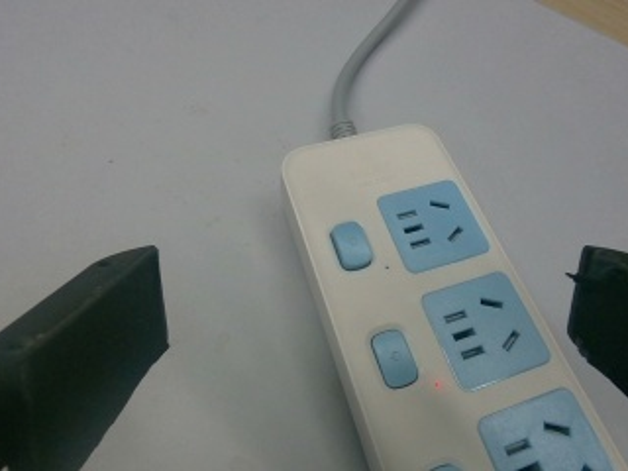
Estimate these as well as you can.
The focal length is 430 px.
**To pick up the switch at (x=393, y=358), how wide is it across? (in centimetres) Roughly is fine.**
1 centimetre.

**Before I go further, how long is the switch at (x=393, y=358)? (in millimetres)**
18 millimetres.

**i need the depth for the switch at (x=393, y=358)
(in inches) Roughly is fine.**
5 inches.

